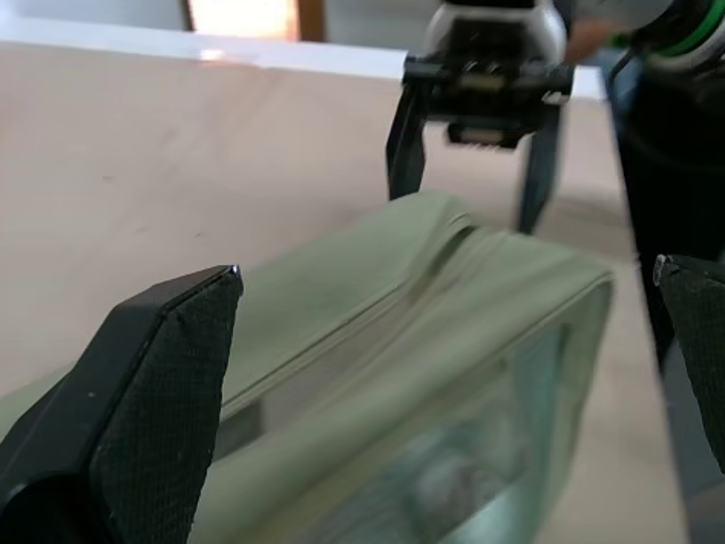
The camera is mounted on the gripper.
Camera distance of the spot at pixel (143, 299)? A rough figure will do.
3 in

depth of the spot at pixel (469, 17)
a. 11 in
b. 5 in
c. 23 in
a. 11 in

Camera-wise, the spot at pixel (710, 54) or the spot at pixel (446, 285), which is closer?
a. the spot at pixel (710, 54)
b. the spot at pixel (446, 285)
b. the spot at pixel (446, 285)

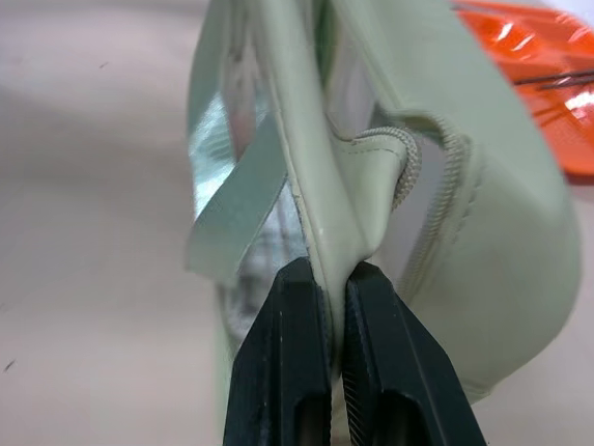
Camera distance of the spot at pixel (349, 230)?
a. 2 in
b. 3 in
b. 3 in

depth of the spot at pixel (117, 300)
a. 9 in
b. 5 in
a. 9 in

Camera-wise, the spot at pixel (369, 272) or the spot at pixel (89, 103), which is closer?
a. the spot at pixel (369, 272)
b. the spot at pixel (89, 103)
a. the spot at pixel (369, 272)

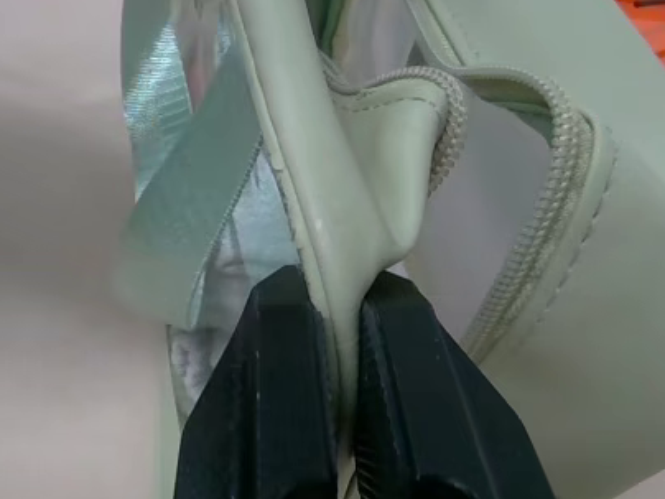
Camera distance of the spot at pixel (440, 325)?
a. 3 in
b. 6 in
a. 3 in

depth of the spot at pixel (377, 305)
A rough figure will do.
3 in

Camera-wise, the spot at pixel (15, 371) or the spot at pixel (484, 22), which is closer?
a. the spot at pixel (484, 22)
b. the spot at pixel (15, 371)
a. the spot at pixel (484, 22)

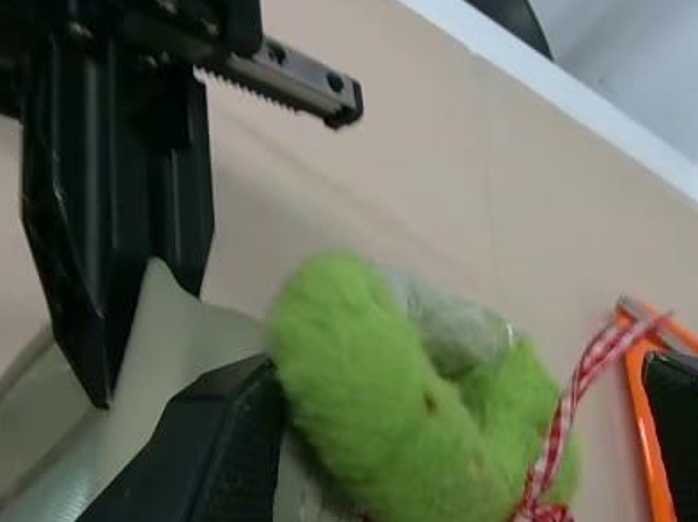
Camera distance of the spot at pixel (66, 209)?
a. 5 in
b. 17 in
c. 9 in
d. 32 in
a. 5 in

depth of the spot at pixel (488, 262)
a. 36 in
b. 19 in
b. 19 in

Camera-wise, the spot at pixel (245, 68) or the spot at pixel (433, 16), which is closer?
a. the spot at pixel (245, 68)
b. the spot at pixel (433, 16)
a. the spot at pixel (245, 68)

